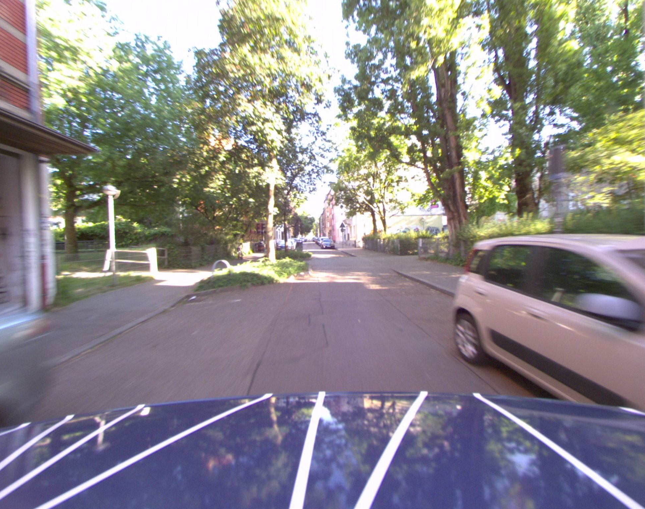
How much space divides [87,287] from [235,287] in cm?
450

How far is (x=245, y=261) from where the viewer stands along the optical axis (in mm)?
21773

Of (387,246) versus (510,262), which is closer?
(510,262)

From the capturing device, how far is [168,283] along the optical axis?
11.5 meters

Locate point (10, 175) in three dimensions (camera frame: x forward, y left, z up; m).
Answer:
(6.04, 6.33, 1.61)

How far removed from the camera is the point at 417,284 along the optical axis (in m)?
10.1

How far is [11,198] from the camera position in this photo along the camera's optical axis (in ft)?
19.9

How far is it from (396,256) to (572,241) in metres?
14.0

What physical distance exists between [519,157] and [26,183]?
53.4 feet

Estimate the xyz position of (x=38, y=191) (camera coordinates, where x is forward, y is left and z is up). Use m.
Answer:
(6.51, 6.19, 1.37)

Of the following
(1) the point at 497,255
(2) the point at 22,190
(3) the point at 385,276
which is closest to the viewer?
(1) the point at 497,255

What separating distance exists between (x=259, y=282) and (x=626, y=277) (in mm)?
9228

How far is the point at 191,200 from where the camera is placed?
82.6 feet

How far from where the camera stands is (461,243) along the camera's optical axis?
40.4 feet

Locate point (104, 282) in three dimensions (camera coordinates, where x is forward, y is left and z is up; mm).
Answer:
(10477, 7534, -959)

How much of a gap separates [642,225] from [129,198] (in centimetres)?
2132

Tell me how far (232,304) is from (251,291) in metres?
1.83

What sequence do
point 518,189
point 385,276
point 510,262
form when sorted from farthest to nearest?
point 518,189
point 385,276
point 510,262

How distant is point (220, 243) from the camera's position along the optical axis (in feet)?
68.5

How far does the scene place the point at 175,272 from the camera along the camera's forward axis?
1513cm

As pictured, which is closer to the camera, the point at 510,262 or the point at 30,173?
the point at 510,262

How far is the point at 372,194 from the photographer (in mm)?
29539

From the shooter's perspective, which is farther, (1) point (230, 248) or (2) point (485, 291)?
(1) point (230, 248)
